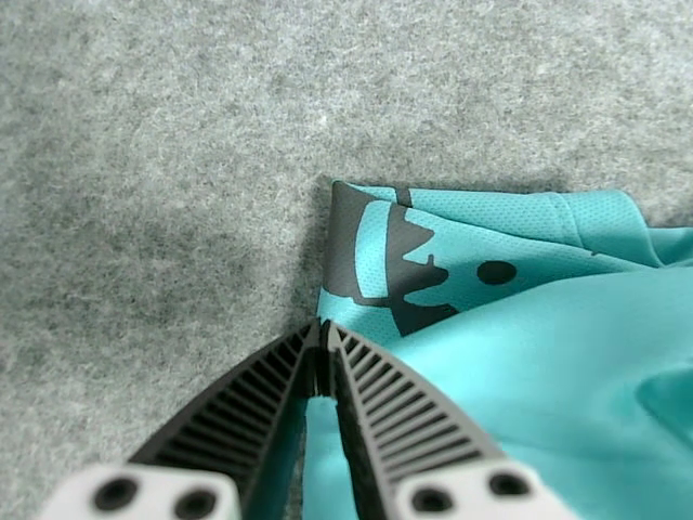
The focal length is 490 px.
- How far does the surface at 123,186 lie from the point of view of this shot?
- Estimated at 0.157 m.
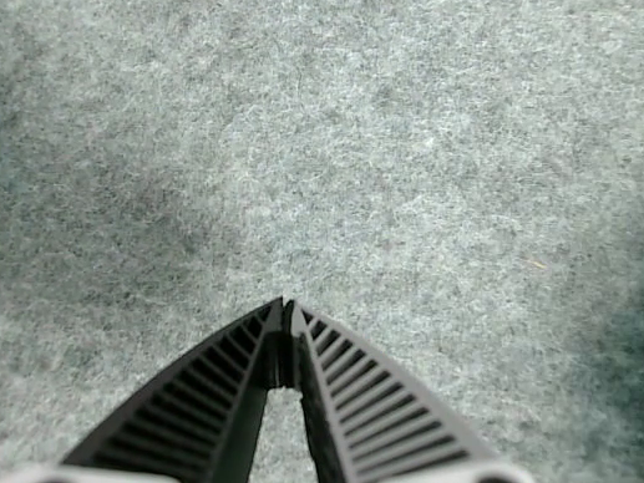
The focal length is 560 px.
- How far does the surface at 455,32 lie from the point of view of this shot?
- Estimated at 0.175 m.
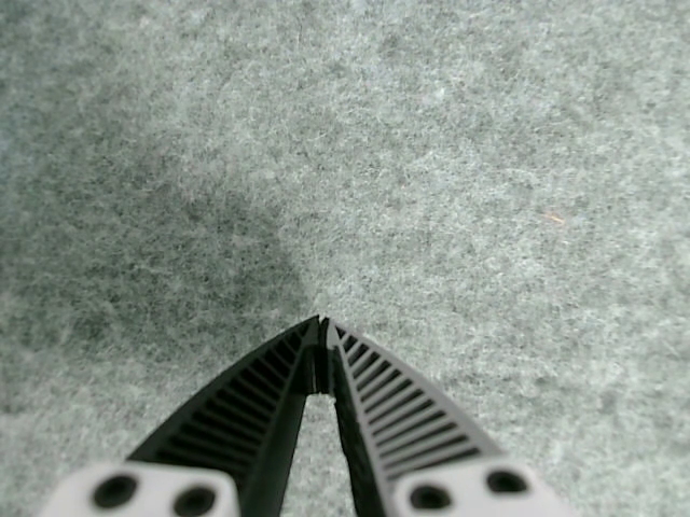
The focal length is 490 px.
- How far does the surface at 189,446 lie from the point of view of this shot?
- Estimated at 0.083 m.
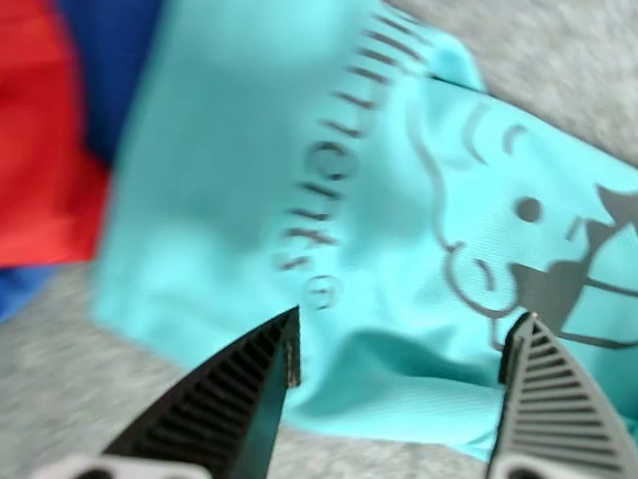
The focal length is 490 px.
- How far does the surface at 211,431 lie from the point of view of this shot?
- Estimated at 0.087 m.
